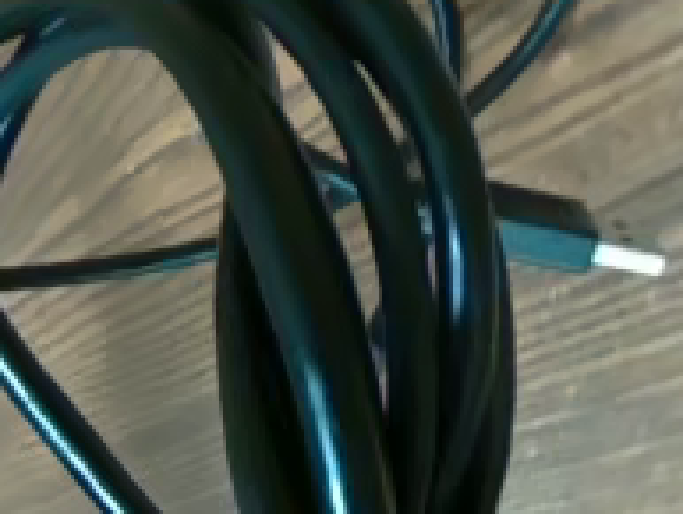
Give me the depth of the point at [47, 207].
approx. 36.1 cm

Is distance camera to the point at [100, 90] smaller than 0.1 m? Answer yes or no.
no

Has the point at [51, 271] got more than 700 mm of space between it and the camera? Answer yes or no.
no

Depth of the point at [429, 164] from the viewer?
approx. 9.8 cm

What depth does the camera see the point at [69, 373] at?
approx. 40.2 cm

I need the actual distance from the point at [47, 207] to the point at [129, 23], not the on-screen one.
approx. 27.1 cm

